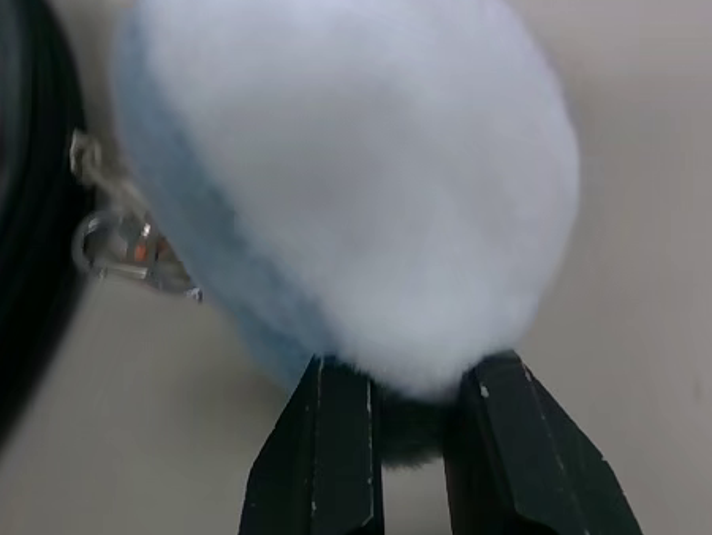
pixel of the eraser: Not found
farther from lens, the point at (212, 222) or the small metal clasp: The small metal clasp
